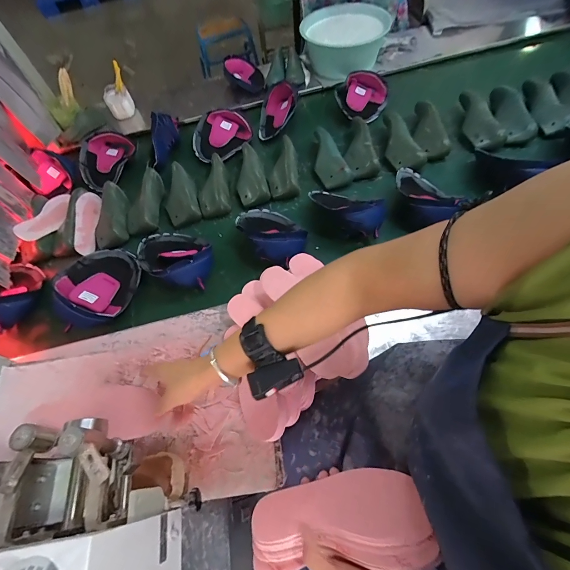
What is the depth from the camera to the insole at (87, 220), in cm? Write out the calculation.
Opposite edges: (90, 192), (81, 255)
Real size across the line of sight ≈ 18.4 cm
Apparent size = √((90 − 81)² + (255 − 192)²) = 64 px
Focal length ≈ 310 px
Depth = focal length × real size ÷ apparent size = 310 × 18.4 ÷ 64 = 89.1 cm
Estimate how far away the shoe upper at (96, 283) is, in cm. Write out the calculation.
Opposite edges: (52, 283), (139, 283)
Real size across the line of sight ≈ 21.1 cm
Apparent size = 139 − 52 = 87 px
Depth = focal length × real size ÷ apparent size = 310 × 21.1 ÷ 87 = 75.2 cm
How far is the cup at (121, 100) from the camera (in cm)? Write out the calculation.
Opposite edges: (109, 84), (128, 119)
Real size across the line of sight ≈ 14.5 cm
Apparent size = √((128 − 109)² + (119 − 84)²) = 40 px
Depth = focal length × real size ÷ apparent size = 310 × 14.5 ÷ 40 = 112.4 cm
